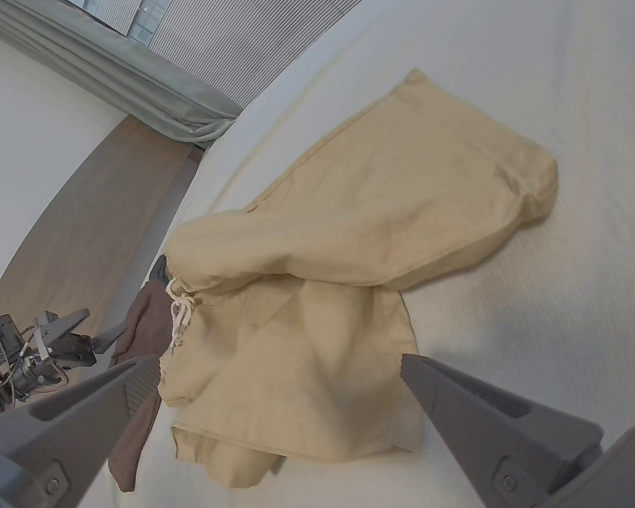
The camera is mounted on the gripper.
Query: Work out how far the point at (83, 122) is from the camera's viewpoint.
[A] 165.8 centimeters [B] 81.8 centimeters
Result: [B] 81.8 centimeters
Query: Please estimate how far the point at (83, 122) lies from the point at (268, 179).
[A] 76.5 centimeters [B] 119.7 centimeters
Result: [B] 119.7 centimeters
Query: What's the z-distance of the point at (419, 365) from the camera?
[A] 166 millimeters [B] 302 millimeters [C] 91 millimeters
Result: [C] 91 millimeters
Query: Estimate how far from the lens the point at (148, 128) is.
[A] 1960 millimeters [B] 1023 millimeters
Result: [B] 1023 millimeters
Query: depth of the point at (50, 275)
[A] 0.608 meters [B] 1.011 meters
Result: [A] 0.608 meters
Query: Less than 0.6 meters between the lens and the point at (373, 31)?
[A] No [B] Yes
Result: [B] Yes
